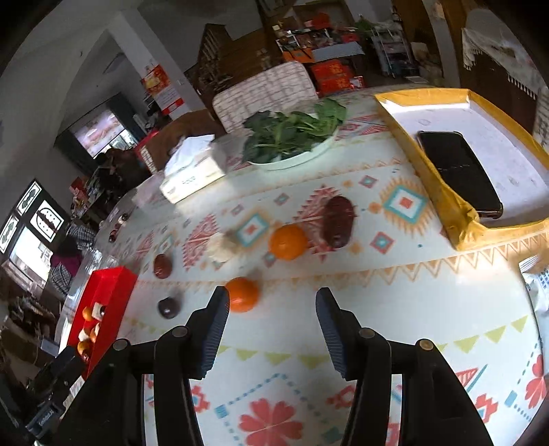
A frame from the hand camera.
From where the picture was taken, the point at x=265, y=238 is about 24.6 centimetres away.
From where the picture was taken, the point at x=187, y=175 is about 38.7 centimetres away.
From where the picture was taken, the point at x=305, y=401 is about 12.1 centimetres away.
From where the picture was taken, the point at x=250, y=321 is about 18.7 centimetres away.
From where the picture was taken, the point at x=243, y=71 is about 278.9 centimetres away.
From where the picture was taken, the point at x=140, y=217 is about 52.3 centimetres away.
